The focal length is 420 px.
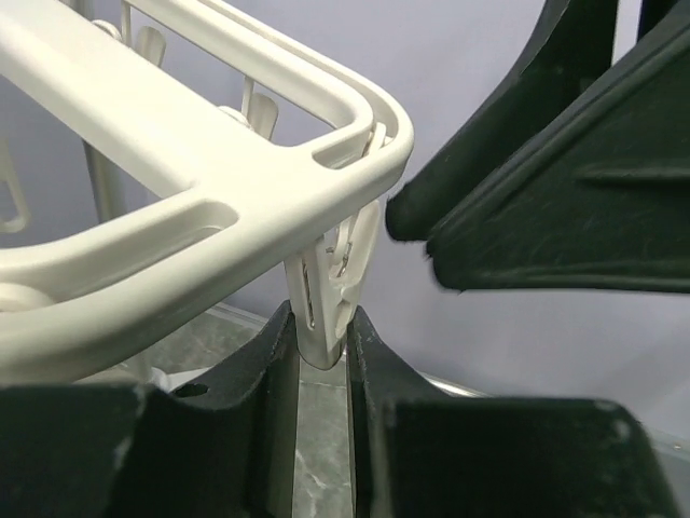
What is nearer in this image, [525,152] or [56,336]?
[56,336]

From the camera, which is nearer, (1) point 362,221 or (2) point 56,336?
(2) point 56,336

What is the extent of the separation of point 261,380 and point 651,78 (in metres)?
0.093

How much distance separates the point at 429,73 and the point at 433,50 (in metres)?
0.023

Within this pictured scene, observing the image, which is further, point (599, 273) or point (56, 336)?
point (599, 273)

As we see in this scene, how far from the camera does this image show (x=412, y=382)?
8.0 cm

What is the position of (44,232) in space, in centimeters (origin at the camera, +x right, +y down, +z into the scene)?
(-35.5, -3.5, 49.6)

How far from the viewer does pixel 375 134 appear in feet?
0.389

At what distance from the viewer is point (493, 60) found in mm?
424

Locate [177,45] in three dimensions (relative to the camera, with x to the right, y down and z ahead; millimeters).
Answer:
(-200, -259, 502)

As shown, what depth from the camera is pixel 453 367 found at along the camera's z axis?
643 mm

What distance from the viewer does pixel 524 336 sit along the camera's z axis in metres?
0.583

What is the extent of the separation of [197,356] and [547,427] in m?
0.595

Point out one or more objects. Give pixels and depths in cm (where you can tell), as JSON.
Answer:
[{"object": "white plastic slatted hanger", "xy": [162, 162]}, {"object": "small white plastic clip", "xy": [327, 297], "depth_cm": 11.4}]

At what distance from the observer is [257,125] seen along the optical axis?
166 mm

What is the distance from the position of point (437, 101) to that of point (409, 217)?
38.3cm

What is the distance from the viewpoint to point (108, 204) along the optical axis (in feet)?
1.098

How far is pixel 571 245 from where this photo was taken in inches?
3.41
